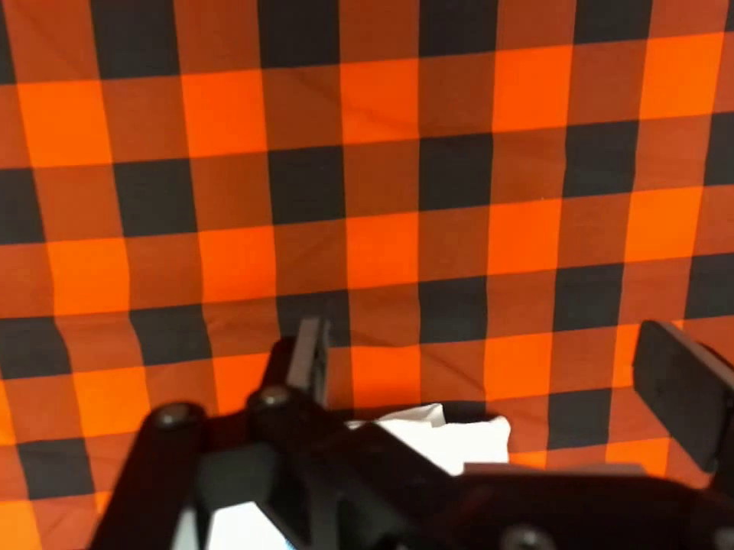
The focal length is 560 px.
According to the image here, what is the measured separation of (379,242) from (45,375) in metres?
0.20

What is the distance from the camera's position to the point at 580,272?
12.65 inches

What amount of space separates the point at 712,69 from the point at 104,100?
1.030 feet

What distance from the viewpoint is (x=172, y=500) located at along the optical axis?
8.6 cm

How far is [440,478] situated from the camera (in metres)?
0.09

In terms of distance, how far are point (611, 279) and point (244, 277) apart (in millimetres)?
210

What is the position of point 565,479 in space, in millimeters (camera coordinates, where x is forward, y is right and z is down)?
(96, 34, 35)

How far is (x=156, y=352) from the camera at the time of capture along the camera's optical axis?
320 millimetres

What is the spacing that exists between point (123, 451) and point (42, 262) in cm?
12.0

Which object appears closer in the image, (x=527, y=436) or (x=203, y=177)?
(x=203, y=177)

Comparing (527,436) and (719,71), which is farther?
(527,436)

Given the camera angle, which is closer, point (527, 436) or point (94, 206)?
point (94, 206)

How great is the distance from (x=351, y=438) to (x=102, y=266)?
0.26m

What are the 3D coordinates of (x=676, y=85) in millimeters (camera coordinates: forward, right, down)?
(296, 164, -100)

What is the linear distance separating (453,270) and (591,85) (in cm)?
12.1

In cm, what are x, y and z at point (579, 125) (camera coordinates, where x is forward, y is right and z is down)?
(29.8, 11.3, -8.0)

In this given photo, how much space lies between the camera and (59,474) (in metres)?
0.34

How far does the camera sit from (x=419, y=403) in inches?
13.35

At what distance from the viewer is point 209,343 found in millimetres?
320

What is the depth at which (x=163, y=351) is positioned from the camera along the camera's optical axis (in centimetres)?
32.0

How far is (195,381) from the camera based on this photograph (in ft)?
1.07
